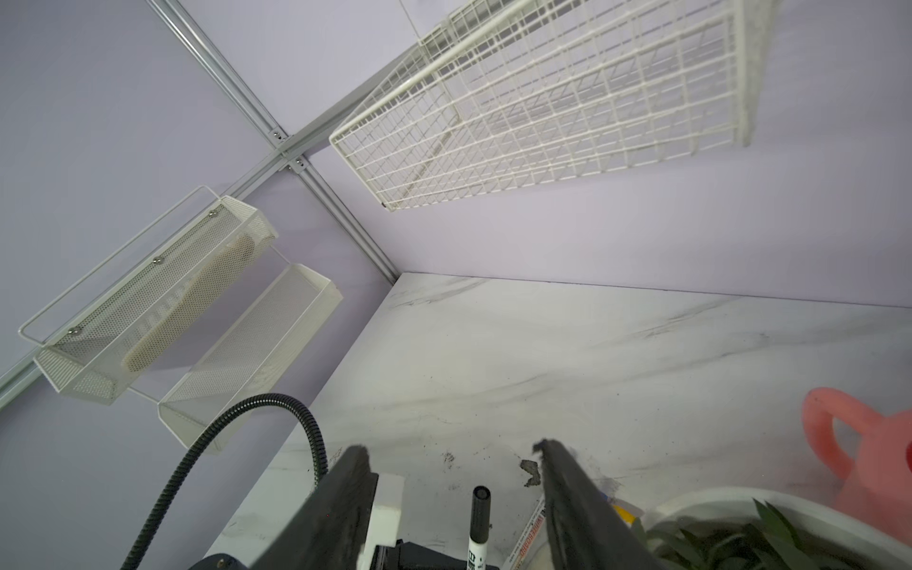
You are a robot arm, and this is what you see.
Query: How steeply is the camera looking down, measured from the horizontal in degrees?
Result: 35
